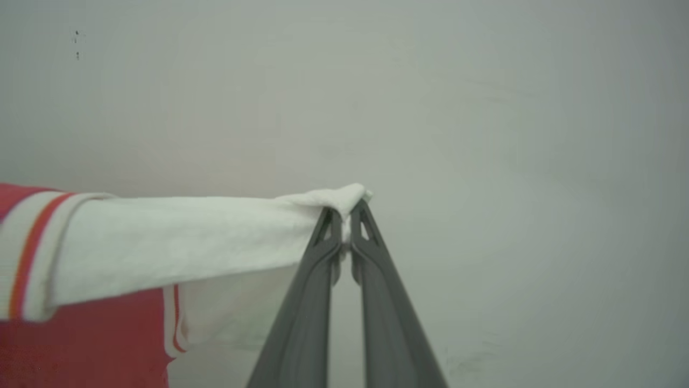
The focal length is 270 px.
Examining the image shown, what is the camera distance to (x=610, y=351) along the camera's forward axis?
45.5 centimetres

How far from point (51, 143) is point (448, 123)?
556 millimetres

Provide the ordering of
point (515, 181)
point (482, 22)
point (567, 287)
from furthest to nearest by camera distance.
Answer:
point (567, 287), point (515, 181), point (482, 22)

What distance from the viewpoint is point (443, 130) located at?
35.3 cm

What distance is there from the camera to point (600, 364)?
463 millimetres

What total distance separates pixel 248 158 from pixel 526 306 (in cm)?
50.0

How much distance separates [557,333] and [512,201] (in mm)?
273

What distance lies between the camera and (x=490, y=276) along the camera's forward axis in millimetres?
409

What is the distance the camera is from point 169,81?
0.33 m

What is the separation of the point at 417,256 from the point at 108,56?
0.51 m

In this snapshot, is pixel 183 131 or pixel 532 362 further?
pixel 532 362

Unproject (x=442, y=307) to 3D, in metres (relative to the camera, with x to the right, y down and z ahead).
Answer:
(0.161, 0.190, 0.423)

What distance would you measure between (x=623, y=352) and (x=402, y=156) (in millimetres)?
581

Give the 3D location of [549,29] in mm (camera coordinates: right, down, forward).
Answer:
(264, -206, 320)

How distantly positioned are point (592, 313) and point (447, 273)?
0.931ft

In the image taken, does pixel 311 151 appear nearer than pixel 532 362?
Yes

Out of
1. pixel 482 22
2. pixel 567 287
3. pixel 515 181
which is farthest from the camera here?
pixel 567 287

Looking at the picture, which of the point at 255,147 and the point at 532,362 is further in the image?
the point at 532,362

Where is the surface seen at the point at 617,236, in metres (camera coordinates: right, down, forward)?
(0.434, 0.073, 0.394)

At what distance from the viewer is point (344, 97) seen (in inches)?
13.44

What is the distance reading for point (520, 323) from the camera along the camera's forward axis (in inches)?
17.04

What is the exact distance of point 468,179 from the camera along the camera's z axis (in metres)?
0.37

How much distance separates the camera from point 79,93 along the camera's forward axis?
33.4cm
